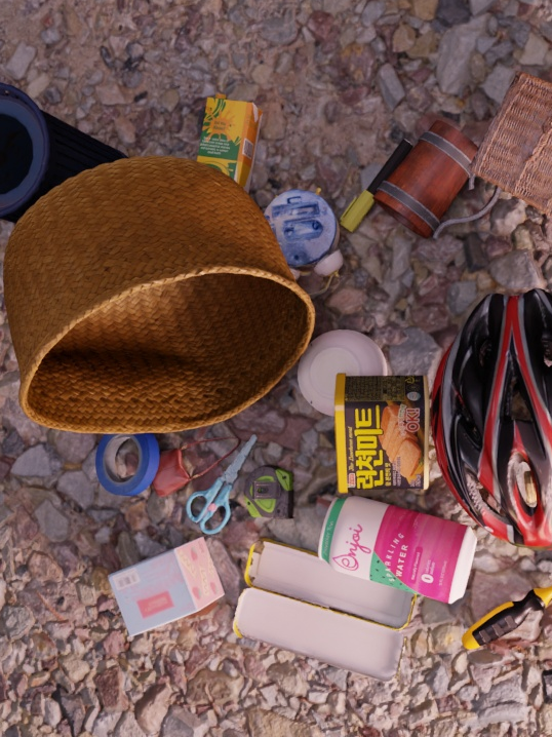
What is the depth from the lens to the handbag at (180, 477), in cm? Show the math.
Opposite edges: (152, 489), (237, 437)
Physical span across the line of sight ~ 12.2 cm
Apparent span = sqrt((237 - 152)**2 + (489 - 437)**2) = 100 px
Focal length ~ 940 px
Distance from the camera = focal length * physical span / apparent span = 940 * 12.2 / 100 = 114.7 cm
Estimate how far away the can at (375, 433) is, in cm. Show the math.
Opposite edges: (380, 376), (380, 490)
Physical span across the line of sight ~ 12.7 cm
Apparent span = 490 - 376 = 114 px
Distance from the camera = focal length * physical span / apparent span = 940 * 12.7 / 114 = 104.7 cm
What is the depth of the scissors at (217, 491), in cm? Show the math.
Opposite edges: (257, 438), (185, 510)
Physical span across the line of sight ~ 12.4 cm
Apparent span = sqrt((257 - 185)**2 + (510 - 438)**2) = 102 px
Distance from the camera = focal length * physical span / apparent span = 940 * 12.4 / 102 = 114.3 cm
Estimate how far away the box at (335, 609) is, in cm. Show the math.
Opposite edges: (244, 570), (409, 622)
Physical span across the line of sight ~ 20.5 cm
Apparent span = sqrt((409 - 244)**2 + (622 - 570)**2) = 173 px
Distance from the camera = focal length * physical span / apparent span = 940 * 20.5 / 173 = 111.4 cm
